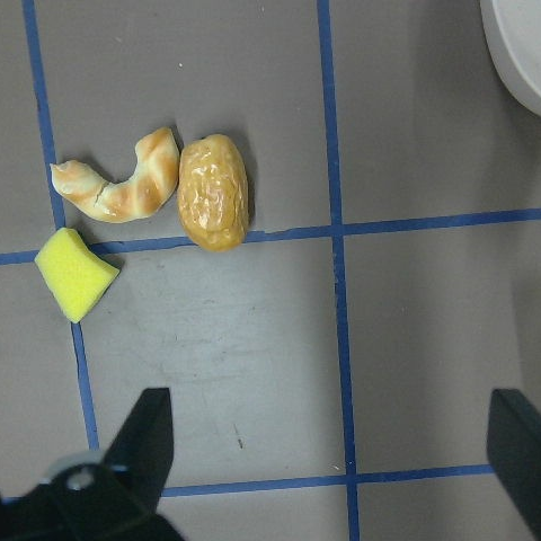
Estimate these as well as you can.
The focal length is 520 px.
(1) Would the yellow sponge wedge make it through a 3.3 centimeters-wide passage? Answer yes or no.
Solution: no
